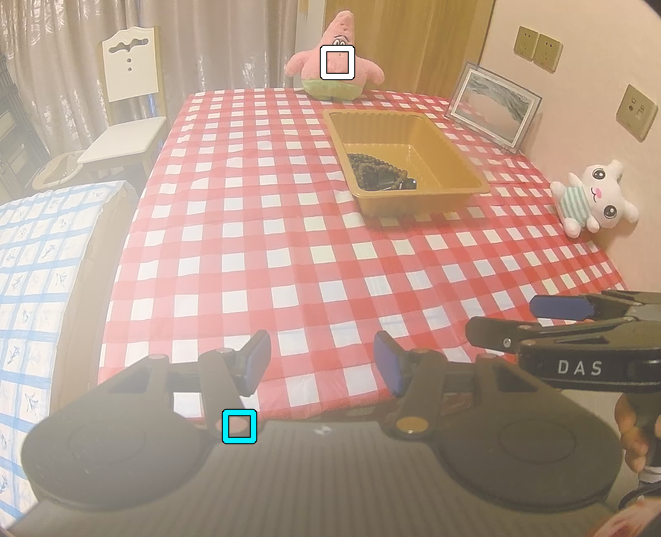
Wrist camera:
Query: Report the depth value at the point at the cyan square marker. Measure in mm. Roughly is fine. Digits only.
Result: 59
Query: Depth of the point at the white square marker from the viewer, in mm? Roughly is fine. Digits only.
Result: 609
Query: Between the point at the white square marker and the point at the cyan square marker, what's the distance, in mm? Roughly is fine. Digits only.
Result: 746
